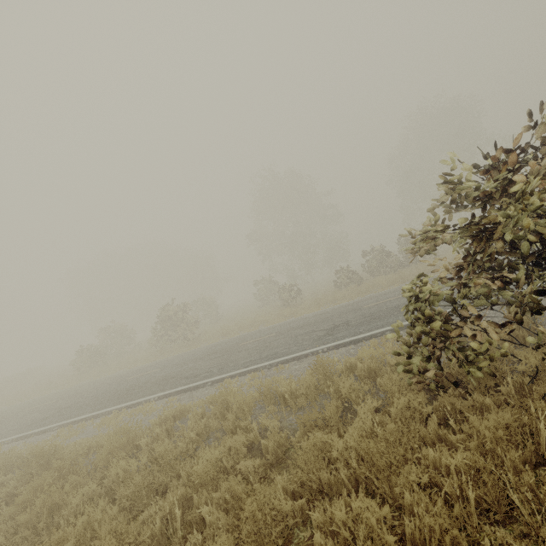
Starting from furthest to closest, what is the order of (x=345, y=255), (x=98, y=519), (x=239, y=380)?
1. (x=345, y=255)
2. (x=239, y=380)
3. (x=98, y=519)

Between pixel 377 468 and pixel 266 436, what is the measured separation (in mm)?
2491

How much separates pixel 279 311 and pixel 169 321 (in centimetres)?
848

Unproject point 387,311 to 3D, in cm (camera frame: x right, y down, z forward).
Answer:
(417, 141, 991)

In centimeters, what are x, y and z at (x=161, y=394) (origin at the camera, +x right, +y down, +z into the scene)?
(-374, 408, 916)

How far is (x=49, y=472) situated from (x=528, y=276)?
910 centimetres

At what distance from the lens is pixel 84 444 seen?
656 centimetres

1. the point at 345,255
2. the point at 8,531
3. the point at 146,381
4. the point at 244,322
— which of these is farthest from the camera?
the point at 345,255

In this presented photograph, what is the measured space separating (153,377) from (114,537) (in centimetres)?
879

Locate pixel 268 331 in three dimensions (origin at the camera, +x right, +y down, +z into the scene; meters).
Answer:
(-0.24, 2.94, 13.73)

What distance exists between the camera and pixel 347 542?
2.61m

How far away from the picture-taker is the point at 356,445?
3.64 metres

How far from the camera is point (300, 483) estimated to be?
3.82 metres

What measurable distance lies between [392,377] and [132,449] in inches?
223

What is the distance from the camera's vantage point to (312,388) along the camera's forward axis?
5430 millimetres

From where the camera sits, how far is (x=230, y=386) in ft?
25.3

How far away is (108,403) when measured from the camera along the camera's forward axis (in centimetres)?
1004

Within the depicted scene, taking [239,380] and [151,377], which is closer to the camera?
[239,380]

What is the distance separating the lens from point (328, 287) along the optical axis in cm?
2567

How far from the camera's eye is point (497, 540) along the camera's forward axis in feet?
7.86

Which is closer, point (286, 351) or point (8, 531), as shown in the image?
point (8, 531)

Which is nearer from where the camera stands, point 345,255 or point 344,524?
point 344,524

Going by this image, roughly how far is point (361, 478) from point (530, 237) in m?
3.31
